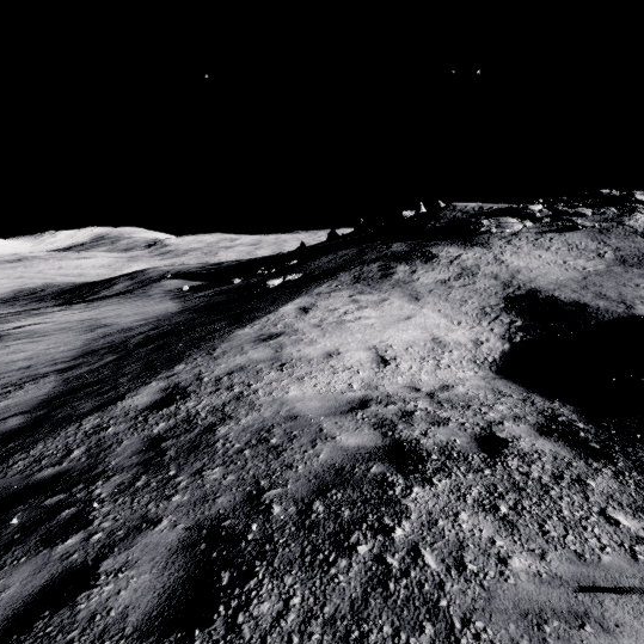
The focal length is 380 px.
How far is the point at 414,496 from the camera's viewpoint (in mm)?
3201

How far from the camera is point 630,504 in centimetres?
312

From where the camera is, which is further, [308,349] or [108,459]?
[308,349]

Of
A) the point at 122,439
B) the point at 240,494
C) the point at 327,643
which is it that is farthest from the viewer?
the point at 122,439

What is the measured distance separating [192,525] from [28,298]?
97.9m

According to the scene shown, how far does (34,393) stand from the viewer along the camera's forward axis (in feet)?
26.6

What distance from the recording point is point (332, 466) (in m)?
3.83

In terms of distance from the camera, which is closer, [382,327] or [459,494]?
[459,494]

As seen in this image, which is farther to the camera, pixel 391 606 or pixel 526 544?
pixel 526 544

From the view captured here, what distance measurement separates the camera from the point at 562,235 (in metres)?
20.8

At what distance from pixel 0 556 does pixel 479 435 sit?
4.72m

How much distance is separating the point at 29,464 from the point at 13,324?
16385mm

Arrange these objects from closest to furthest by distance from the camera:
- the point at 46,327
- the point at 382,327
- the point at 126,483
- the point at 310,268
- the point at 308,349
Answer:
the point at 126,483 < the point at 308,349 < the point at 382,327 < the point at 46,327 < the point at 310,268

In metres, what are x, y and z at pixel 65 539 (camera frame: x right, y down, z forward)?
(-2.15, 1.82, 3.30)

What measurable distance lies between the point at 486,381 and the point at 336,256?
19961mm

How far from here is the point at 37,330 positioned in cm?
1576

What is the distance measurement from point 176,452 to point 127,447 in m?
0.83

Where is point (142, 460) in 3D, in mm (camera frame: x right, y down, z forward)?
(-2087, 1613, 4550)

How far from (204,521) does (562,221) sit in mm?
26764

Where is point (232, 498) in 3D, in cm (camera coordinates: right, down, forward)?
(-81, 160, 352)

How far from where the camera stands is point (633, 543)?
265 cm

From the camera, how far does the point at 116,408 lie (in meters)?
6.17

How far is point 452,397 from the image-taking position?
6174 mm
